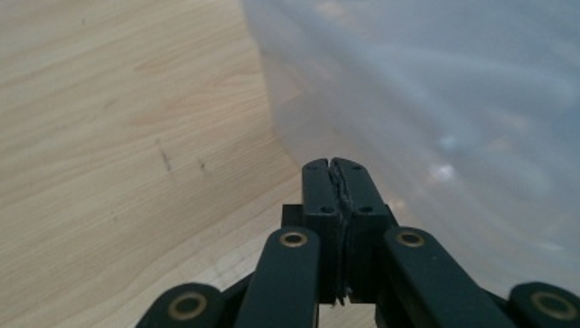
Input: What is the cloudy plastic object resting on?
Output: It appears to be resting on the light wood-grain surface.
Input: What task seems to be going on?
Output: It's unclear, but the gripper is closed and empty-looking, perhaps moving near a cloudy plastic object.
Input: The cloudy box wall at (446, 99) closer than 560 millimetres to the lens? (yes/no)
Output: Yes
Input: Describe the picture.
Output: A black robot gripper with closed jaws is seen over a light wood-grain surface, with a translucent, cloudy plastic object at the right.
